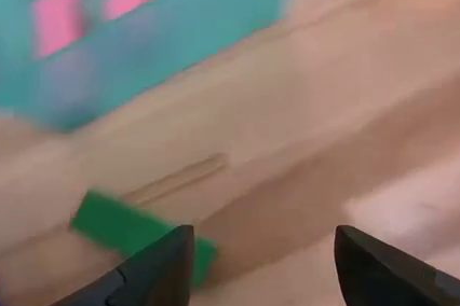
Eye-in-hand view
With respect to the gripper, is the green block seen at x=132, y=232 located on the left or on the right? Looks like left.
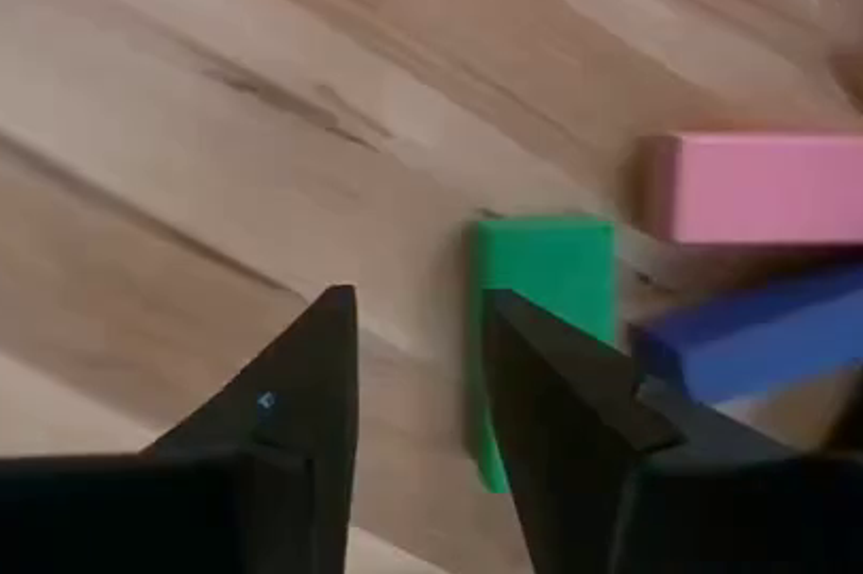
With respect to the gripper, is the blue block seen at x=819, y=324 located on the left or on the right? Looks like right.
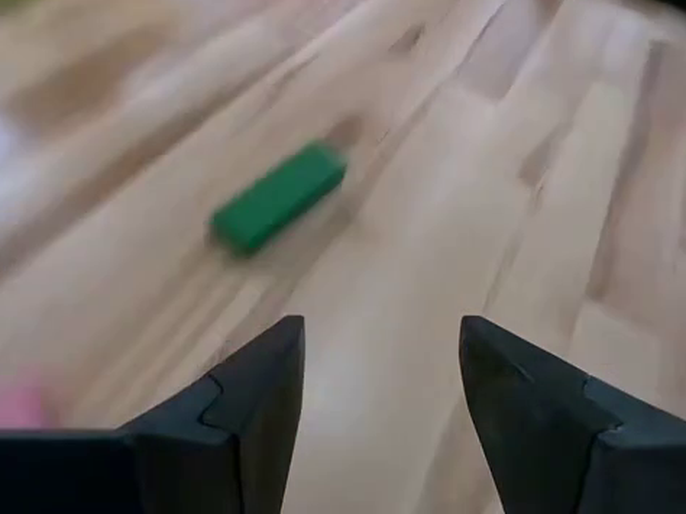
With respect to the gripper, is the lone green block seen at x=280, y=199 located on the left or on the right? Looks like left.
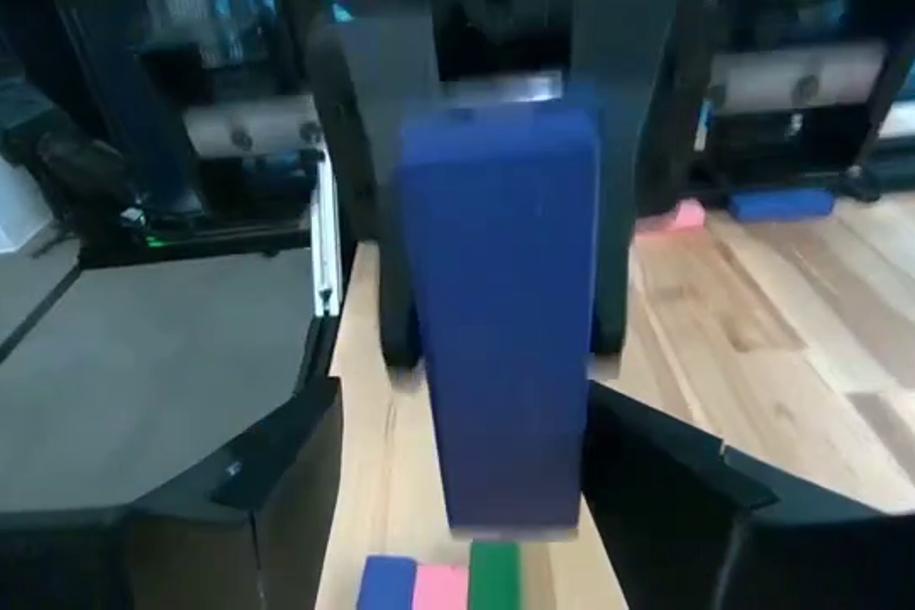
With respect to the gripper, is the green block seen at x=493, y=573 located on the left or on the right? Looks like right.
